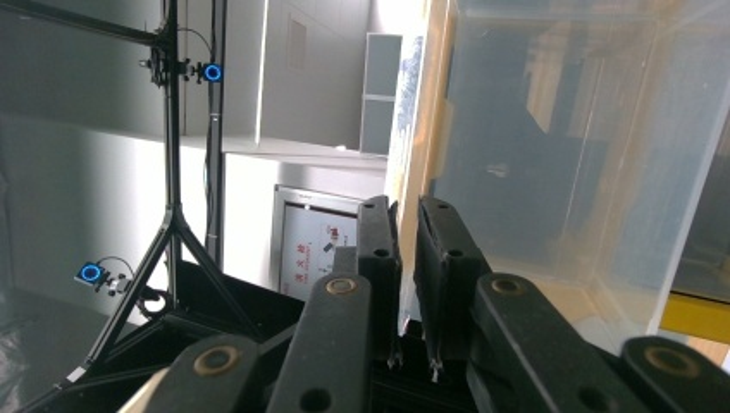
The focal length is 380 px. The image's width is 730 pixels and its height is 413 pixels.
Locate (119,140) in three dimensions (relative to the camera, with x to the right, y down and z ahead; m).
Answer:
(-1.183, -0.320, 1.782)

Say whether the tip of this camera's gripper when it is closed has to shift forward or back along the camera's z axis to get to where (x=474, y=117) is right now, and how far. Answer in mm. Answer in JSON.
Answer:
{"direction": "forward", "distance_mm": 68}

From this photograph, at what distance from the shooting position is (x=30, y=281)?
86.88 inches

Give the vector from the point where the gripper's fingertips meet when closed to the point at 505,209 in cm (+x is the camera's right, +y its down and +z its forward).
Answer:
(6.0, -0.6, 7.2)

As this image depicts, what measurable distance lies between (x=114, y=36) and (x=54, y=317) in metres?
1.974

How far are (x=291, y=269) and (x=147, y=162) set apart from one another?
0.858 metres

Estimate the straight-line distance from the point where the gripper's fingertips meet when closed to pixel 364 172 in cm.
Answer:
133.6

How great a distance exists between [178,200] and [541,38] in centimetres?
147.9

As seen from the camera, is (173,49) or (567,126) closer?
(567,126)

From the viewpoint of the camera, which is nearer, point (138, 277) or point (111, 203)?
point (138, 277)

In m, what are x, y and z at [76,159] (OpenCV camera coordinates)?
(-1.490, -0.246, 1.908)

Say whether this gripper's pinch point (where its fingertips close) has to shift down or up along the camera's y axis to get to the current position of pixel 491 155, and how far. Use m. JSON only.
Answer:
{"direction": "up", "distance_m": 0.032}

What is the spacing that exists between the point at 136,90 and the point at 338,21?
173.7 cm

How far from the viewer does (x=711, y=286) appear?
0.178 m

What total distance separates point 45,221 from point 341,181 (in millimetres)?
1809

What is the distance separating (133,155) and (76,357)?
4.502ft

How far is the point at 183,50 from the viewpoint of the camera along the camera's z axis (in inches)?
56.56

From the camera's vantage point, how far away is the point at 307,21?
2586mm

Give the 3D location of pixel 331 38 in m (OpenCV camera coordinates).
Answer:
(-0.267, -1.301, 2.880)

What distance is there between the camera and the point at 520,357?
0.054 m

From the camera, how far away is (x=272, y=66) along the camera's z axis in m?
2.245

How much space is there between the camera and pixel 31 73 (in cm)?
199.2

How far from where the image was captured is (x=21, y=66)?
2.009 metres

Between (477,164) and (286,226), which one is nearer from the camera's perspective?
(477,164)

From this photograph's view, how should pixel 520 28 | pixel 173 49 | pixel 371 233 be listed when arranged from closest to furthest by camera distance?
pixel 371 233 → pixel 520 28 → pixel 173 49

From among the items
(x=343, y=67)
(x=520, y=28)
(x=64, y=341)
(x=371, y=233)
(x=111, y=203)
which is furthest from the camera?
(x=343, y=67)

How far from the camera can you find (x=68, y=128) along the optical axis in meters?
1.900
